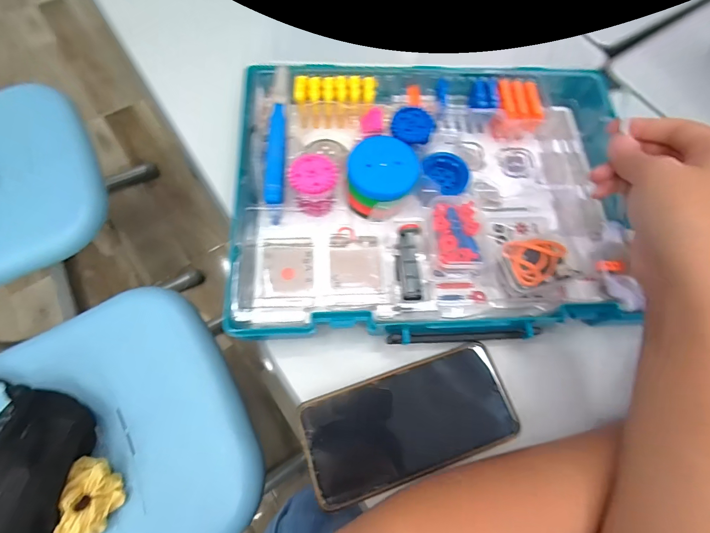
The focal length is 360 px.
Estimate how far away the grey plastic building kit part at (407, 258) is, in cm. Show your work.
Edges: (406, 224), (410, 301)
Actual span: about 6.1 cm
Apparent span = sqrt((410 - 406)^2 + (301 - 224)^2) = 77 px
Distance from the camera = focal length * actual span / apparent span = 360 * 6.1 / 77 = 28.5 cm
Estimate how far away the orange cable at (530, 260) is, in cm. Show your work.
Edges: (502, 252), (566, 252)
Actual span: about 5.3 cm
Apparent span = 566 - 502 = 64 px
Distance from the camera = focal length * actual span / apparent span = 360 * 5.3 / 64 = 29.8 cm
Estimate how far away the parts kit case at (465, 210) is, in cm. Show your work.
Edges: (231, 218), (627, 223)
Actual span: about 35.7 cm
Apparent span = sqrt((627 - 231)^2 + (223 - 218)^2) = 396 px
Distance from the camera = focal length * actual span / apparent span = 360 * 35.7 / 396 = 32.5 cm
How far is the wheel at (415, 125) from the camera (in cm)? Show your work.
Edges: (390, 125), (436, 125)
Actual span: about 4.2 cm
Apparent span = 436 - 390 = 46 px
Distance from the camera = focal length * actual span / apparent span = 360 * 4.2 / 46 = 32.9 cm
